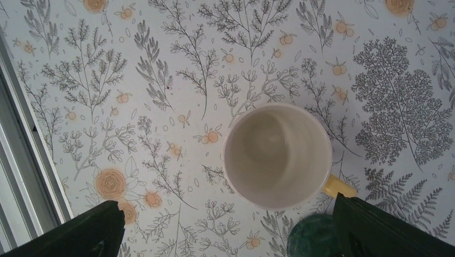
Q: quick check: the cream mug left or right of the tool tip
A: Right.
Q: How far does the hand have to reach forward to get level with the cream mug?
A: 0.162 meters.
